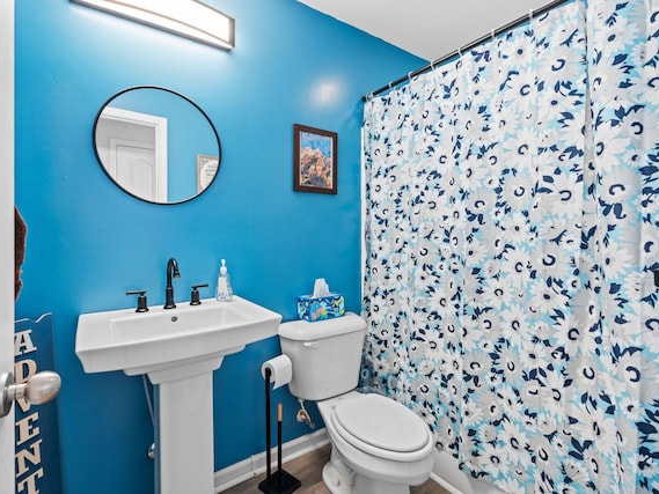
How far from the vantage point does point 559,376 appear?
47.3 inches

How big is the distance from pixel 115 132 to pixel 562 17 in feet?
5.70

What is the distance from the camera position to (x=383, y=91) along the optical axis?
2025 mm

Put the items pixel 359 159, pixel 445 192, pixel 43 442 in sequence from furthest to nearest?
pixel 359 159, pixel 445 192, pixel 43 442

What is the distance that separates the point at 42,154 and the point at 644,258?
203cm

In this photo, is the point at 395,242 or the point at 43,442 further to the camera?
the point at 395,242

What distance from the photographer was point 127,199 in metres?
1.33

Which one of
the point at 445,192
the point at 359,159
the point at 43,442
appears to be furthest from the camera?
the point at 359,159

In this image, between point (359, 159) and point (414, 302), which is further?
point (359, 159)

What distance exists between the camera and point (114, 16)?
4.24 ft

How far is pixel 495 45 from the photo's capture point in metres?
1.37

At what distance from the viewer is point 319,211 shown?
1911 mm

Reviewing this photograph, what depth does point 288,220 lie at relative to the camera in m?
1.79

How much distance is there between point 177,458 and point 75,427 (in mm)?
444

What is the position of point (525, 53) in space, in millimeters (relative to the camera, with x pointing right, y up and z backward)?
(756, 749, -1284)

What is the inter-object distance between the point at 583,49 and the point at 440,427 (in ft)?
5.47

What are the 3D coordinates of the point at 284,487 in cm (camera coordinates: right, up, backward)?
(-22, -115, -155)

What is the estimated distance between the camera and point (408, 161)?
5.82 ft

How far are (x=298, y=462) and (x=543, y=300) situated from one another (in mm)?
1478

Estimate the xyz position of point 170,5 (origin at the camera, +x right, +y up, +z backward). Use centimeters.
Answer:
(-67, 103, -136)

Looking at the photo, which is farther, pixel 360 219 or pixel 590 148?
pixel 360 219

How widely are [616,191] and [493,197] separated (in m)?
0.41

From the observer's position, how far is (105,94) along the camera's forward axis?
128 cm
